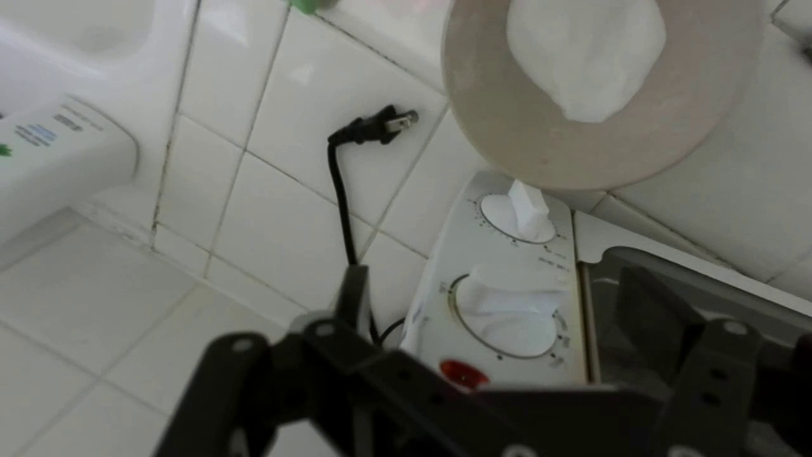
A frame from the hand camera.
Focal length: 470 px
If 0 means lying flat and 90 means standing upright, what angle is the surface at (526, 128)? 59 deg
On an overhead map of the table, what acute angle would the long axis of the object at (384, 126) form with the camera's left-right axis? 24 deg
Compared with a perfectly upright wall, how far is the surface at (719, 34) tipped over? 28 deg
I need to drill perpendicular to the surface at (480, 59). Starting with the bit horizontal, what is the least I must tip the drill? 31 deg
